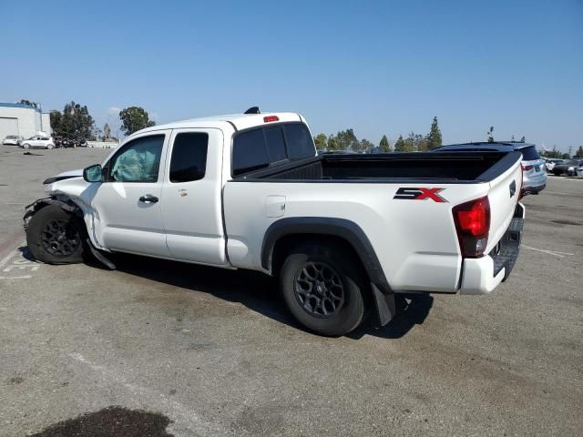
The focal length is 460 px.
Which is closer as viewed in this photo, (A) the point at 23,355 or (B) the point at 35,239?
(A) the point at 23,355

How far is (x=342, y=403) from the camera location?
3.02m

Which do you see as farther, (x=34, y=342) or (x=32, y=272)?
(x=32, y=272)

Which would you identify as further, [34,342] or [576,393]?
[34,342]

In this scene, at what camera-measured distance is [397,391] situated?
3156mm

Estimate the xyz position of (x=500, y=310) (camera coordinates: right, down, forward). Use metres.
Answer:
(2.08, 0.92, 4.60)

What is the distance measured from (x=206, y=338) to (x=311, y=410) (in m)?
1.35

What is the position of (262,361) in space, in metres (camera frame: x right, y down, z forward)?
(-0.22, 1.11, 3.56)

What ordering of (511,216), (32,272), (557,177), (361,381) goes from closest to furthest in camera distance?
(361,381) < (511,216) < (32,272) < (557,177)

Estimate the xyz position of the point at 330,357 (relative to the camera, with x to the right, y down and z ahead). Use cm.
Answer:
(30, 109, 363)

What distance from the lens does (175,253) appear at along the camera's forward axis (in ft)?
15.6

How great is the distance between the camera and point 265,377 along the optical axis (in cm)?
334

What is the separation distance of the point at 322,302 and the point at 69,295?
9.34 ft

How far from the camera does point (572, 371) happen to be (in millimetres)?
3416

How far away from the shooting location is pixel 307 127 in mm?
5910

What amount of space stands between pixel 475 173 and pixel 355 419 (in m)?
3.16

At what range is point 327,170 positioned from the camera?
5.99 metres

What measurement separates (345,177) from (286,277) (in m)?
2.23

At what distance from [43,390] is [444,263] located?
2.93 meters

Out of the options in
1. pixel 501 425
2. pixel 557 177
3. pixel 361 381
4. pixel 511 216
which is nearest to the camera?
pixel 501 425

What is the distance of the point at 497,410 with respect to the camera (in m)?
2.94

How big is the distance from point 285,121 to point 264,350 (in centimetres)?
278

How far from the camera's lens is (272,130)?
16.9 feet
